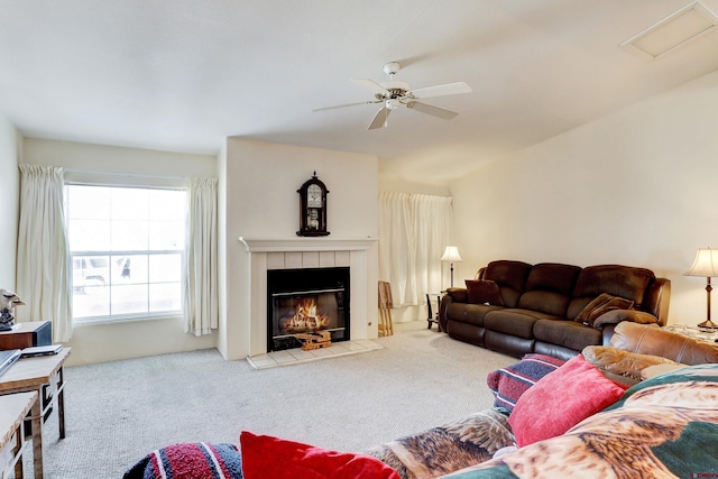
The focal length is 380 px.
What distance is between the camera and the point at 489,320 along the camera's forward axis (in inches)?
182

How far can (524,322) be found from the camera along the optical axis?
14.0 feet

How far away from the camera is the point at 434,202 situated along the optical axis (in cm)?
651

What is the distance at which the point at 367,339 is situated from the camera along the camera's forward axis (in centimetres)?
510

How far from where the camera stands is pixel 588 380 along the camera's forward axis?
4.42 ft

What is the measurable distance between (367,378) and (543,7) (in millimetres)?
3327

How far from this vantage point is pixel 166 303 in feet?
15.2

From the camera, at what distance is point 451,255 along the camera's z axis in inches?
232

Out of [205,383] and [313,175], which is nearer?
[205,383]

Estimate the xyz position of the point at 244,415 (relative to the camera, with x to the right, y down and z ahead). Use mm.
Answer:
(-884, 1353, 2928)

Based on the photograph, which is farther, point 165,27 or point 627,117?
point 627,117

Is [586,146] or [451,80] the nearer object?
[451,80]

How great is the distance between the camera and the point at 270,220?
14.9ft

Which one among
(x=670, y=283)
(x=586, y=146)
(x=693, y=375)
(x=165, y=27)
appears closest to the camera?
(x=693, y=375)

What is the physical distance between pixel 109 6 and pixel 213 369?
3249 millimetres

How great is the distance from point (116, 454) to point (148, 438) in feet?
0.72

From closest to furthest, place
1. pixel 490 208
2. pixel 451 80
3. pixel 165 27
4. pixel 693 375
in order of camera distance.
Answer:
pixel 693 375
pixel 165 27
pixel 451 80
pixel 490 208

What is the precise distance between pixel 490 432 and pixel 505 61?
9.28 feet

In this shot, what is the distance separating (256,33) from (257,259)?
253cm

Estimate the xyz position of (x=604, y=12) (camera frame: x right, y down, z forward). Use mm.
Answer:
(1708, -1579, 2654)

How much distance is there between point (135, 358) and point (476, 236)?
16.8ft

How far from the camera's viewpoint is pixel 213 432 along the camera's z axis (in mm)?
2672

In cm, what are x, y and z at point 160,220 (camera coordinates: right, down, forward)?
(-239, -23, 459)
